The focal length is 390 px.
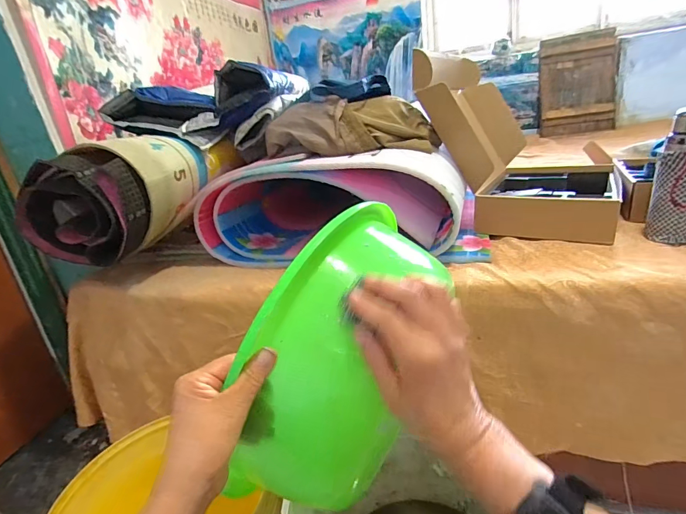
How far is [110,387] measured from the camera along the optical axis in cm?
97.1

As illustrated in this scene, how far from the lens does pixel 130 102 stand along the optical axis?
0.923 m

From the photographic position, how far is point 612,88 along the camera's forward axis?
1.948 meters

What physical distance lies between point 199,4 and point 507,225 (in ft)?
4.949

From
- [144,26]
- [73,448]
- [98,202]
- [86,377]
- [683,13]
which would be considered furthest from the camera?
[683,13]

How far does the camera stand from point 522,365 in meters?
0.667

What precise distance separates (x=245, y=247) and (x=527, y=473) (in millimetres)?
756

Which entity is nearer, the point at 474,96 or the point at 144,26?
the point at 474,96

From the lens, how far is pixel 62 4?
38.34 inches

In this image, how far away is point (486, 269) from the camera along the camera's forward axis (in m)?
0.685

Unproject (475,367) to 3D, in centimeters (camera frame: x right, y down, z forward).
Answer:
(23.3, 19.6, 67.7)

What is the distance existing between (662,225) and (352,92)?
2.130 ft

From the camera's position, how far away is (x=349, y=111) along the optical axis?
78.1cm

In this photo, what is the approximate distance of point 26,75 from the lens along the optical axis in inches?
35.10

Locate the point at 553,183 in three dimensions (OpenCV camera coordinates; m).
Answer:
(0.544, -0.190, 0.991)

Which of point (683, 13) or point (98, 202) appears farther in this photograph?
point (683, 13)

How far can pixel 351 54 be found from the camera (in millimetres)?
2203

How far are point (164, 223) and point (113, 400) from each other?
19.17 inches

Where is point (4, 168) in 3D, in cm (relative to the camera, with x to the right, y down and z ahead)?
(-89.8, -23.4, 102.5)

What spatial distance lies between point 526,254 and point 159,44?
4.426ft

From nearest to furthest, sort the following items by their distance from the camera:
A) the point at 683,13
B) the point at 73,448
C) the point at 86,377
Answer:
the point at 86,377, the point at 73,448, the point at 683,13

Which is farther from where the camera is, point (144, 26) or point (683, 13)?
point (683, 13)

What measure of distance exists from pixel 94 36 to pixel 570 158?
162.3cm
